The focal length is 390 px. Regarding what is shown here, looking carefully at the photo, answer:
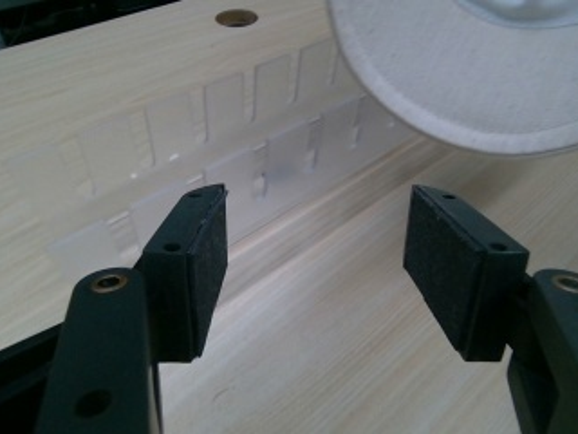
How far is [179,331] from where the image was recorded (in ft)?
0.27

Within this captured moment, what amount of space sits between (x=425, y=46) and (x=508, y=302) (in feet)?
0.53

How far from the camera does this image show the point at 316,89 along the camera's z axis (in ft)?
1.04

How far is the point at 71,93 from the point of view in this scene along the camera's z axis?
0.34 m

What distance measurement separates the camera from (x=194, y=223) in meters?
0.09

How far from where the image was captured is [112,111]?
1.072ft

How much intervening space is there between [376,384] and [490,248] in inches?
5.35

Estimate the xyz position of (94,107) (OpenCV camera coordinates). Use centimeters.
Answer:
(-16.3, -9.2, 33.0)

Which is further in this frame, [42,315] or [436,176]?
[436,176]

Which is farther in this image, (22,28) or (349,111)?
(22,28)

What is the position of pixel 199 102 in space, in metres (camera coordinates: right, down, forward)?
(-0.056, -0.073, 0.248)

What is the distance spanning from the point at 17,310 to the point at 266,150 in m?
0.16

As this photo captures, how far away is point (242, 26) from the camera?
43.2 centimetres

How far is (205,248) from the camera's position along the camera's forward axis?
0.09 meters

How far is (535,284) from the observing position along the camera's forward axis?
0.07 meters

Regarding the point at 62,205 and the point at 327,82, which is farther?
the point at 327,82

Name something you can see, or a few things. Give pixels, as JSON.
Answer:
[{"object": "clear plastic rack", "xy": [208, 143]}]

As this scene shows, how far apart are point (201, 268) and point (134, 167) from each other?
0.577 feet
